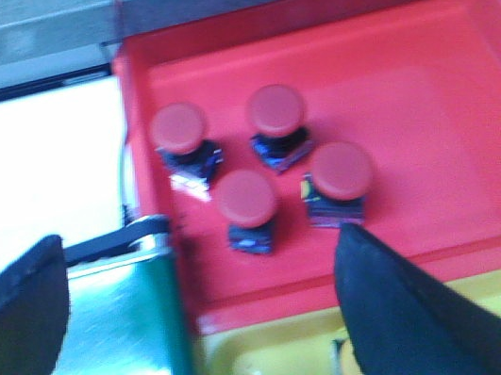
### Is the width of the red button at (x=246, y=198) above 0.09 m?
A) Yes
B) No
B

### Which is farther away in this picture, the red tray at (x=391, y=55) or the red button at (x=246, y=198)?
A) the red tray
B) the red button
A

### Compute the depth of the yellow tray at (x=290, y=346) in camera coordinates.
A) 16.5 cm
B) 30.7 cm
B

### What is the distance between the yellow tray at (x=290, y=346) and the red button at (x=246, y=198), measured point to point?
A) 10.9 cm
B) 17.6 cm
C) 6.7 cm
A

